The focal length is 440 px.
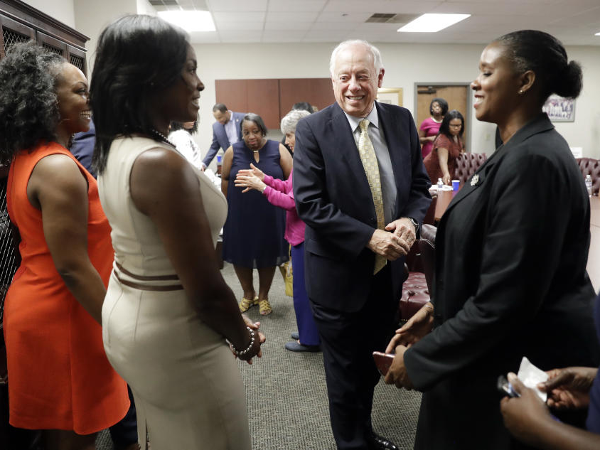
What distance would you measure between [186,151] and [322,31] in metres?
5.04

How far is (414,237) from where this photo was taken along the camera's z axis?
5.51ft

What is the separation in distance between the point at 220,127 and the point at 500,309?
5.76 m

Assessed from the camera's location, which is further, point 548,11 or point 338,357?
point 548,11

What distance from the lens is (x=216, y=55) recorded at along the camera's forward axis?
836 cm

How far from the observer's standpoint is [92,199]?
1.43 meters

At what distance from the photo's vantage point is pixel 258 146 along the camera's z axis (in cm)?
338

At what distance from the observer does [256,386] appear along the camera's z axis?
2534 mm

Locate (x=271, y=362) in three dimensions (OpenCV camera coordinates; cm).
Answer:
(-18, 87, 280)

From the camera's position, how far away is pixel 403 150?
1768 millimetres

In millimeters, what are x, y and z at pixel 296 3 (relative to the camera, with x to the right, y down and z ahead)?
(-52, -2908, 5828)

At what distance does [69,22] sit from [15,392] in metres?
4.75

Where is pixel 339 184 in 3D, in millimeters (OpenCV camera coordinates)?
(149, -153, 1672)

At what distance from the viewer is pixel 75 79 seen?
1543 millimetres

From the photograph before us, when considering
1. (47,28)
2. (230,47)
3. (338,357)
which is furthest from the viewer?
(230,47)

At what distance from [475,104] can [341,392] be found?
3.88 feet

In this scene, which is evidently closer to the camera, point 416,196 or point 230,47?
point 416,196

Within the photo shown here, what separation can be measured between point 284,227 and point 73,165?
7.57 feet

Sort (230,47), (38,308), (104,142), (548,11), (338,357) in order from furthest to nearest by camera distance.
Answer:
1. (230,47)
2. (548,11)
3. (338,357)
4. (38,308)
5. (104,142)

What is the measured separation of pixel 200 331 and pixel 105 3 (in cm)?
534

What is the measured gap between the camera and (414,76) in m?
8.94

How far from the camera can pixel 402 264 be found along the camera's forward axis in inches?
70.3

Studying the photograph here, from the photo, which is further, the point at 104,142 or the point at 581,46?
the point at 581,46
